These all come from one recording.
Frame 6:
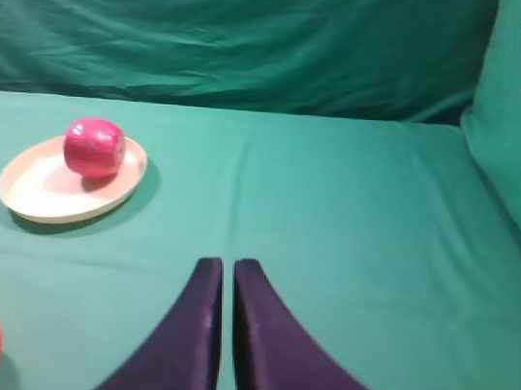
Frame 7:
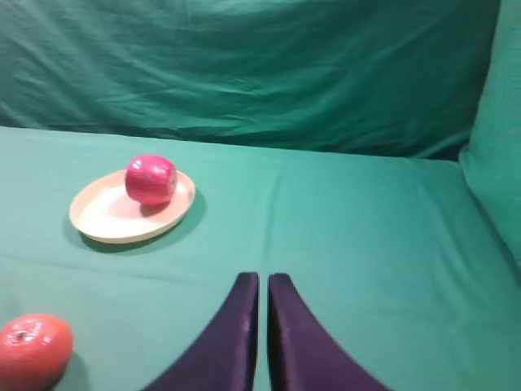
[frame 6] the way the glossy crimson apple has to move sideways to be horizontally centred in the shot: right.
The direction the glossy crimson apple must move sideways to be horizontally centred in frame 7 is right.
